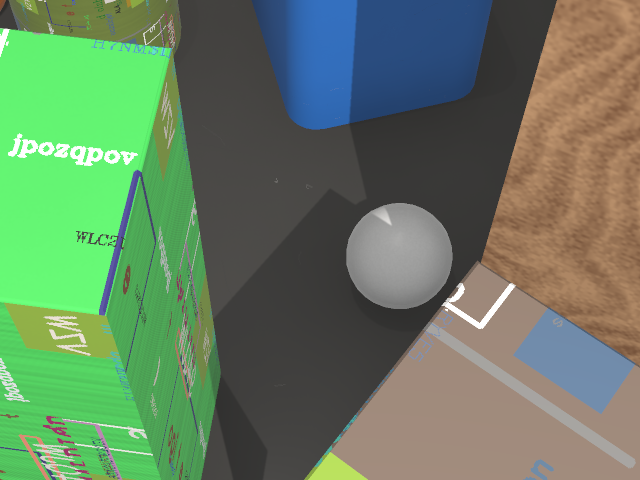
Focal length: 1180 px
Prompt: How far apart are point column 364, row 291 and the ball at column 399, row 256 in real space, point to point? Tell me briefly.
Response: About 0.022 m apart.

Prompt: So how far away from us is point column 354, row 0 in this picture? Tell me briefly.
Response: Depth: 0.431 m.

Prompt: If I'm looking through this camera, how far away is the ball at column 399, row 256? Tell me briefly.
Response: 0.427 m or so.

